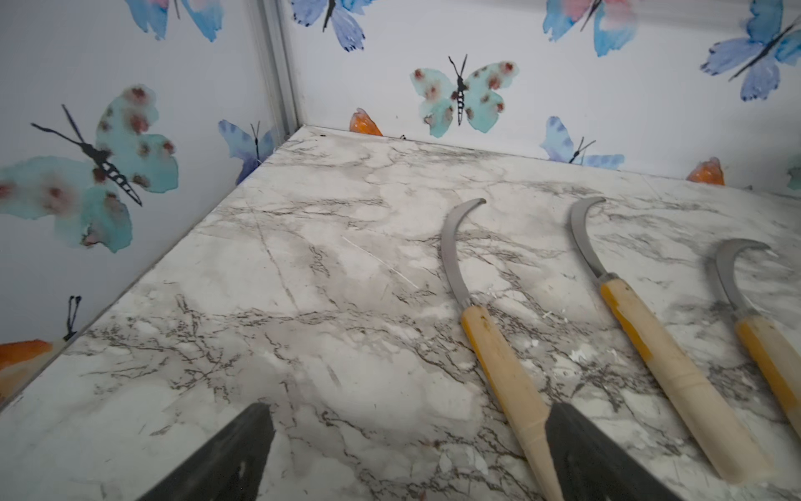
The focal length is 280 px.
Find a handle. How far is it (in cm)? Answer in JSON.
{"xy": [524, 408], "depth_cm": 15.7}
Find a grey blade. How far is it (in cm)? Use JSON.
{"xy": [460, 211], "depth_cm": 31.3}
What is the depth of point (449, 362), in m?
0.190
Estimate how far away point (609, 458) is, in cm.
7.0
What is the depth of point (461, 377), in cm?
18.3
